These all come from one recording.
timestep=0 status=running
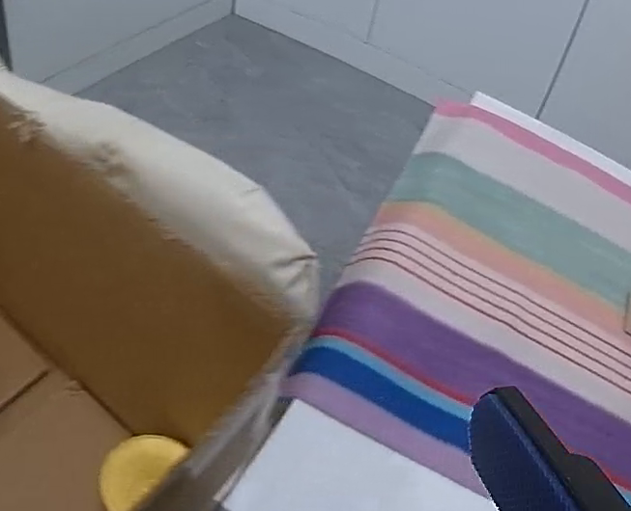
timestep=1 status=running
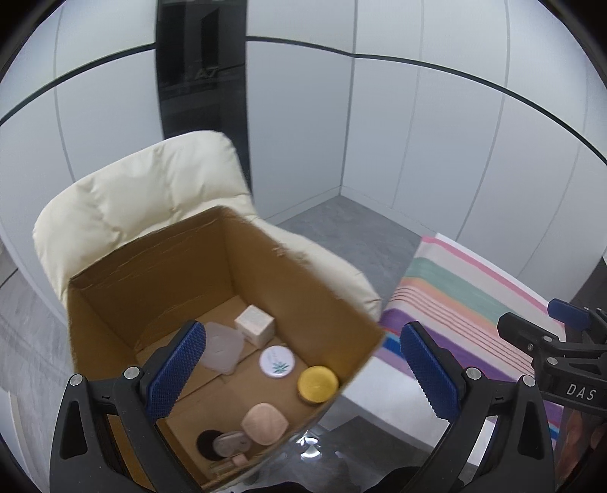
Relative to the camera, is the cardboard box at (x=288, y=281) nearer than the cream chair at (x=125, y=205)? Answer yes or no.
yes
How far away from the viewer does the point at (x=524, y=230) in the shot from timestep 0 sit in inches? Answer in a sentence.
Its depth is about 20.5 inches.
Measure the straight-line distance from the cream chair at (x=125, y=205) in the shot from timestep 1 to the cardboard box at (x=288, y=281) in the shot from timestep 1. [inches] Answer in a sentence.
I'd say 15.0 inches.
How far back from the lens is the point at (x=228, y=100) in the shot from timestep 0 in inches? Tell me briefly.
Roughly 52.4 inches from the viewpoint.
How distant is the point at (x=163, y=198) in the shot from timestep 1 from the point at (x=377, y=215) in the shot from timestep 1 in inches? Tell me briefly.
roughly 53.2 inches
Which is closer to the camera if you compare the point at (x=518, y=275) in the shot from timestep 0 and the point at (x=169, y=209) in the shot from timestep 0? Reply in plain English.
Should be the point at (x=169, y=209) in the shot from timestep 0.
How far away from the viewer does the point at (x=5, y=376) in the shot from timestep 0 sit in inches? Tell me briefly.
14.5 inches or so.
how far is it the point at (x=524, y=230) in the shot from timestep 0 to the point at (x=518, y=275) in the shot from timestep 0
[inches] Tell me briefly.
2.3 inches or so.
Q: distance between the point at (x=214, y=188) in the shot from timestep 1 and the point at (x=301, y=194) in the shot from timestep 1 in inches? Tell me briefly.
~38.4 inches
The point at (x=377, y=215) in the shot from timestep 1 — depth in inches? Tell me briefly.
59.2 inches.
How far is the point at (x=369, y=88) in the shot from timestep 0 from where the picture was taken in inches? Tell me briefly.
58.1 inches from the camera.
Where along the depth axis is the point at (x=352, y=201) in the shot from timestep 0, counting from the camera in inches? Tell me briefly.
About 46.9 inches from the camera.
